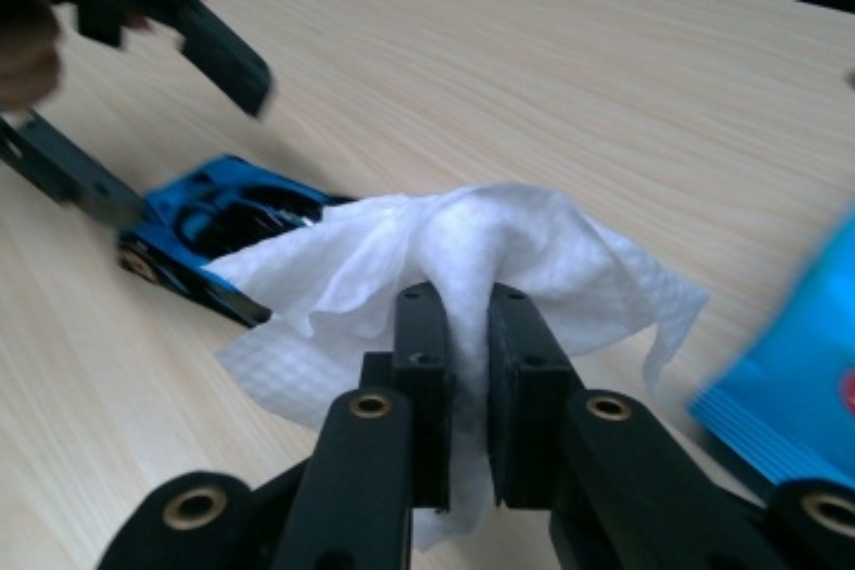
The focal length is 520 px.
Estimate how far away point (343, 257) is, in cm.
10.0
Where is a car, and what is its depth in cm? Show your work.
Location: (231, 205)
Edge pixels: (196, 300), (258, 166)
Size in pixels = √((258 - 196)² + (300 - 166)²) = 148 px
Physical size ≈ 6.7 cm
Distance from the camera = focal length × physical size / size in pixels = 520 × 6.7 / 148 = 23.5 cm
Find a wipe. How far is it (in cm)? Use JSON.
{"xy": [476, 236], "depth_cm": 9.7}
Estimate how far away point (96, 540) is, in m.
0.156
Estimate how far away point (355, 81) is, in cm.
32.7
